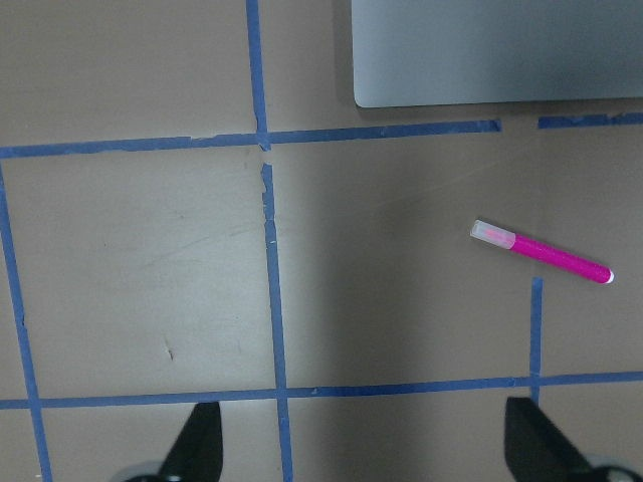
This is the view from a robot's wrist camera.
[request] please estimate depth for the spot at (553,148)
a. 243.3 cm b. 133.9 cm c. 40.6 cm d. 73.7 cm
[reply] c. 40.6 cm
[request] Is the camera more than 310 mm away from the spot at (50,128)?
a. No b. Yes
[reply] b. Yes
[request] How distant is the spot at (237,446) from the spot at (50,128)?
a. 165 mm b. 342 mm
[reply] b. 342 mm
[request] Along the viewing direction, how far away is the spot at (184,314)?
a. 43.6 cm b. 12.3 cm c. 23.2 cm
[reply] a. 43.6 cm
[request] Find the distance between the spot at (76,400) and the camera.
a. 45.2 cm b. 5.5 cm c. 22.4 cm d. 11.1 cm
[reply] a. 45.2 cm
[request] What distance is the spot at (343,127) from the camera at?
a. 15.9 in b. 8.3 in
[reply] a. 15.9 in
